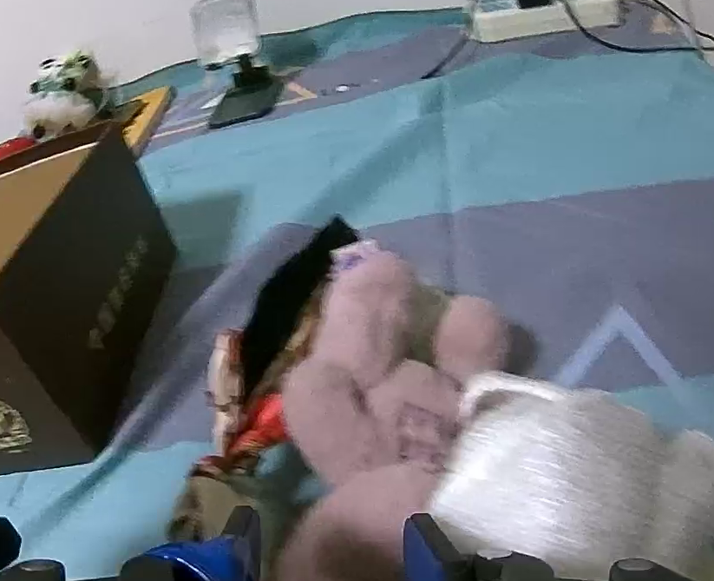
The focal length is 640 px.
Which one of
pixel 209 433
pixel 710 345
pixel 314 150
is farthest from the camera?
pixel 314 150

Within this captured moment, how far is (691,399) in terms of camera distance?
0.830 ft

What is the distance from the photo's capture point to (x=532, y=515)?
0.147 metres

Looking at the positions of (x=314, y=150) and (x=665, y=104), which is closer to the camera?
(x=665, y=104)

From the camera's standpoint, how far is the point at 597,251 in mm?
344

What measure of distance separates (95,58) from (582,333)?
72.8 cm

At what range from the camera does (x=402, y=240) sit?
1.305ft

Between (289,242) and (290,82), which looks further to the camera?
(290,82)

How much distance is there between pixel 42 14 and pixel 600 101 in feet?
2.236

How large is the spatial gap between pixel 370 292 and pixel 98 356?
0.531 ft

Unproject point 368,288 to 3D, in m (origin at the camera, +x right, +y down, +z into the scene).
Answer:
(0.005, -0.001, 0.262)

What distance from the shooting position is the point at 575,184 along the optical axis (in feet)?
1.319

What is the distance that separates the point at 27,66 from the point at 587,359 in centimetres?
81.2

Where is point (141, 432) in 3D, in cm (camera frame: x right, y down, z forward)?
(-11.1, 7.2, 31.6)

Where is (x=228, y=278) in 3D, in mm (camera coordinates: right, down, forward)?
(-78, -8, 389)

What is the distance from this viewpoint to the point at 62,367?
0.965 feet

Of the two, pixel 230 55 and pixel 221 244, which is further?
pixel 230 55

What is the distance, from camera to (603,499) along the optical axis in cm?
14.8

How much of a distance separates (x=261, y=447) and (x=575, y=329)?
160 mm

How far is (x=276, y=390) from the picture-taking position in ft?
0.884

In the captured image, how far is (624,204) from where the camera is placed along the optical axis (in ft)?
1.224

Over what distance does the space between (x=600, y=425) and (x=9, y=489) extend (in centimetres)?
30.6

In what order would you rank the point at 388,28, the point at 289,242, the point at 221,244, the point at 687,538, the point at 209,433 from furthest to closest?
the point at 388,28 → the point at 221,244 → the point at 289,242 → the point at 209,433 → the point at 687,538
